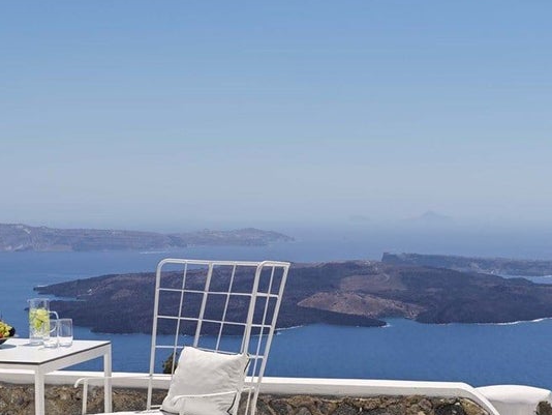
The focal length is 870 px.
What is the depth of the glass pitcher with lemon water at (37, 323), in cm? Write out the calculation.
Endpoints: (39, 297), (39, 344)
Physical size ≈ 19.6 cm
Size in the image = 344 − 297 = 47 px
Depth = focal length × physical size ÷ size in the image = 870 × 19.6 ÷ 47 = 362.8 cm
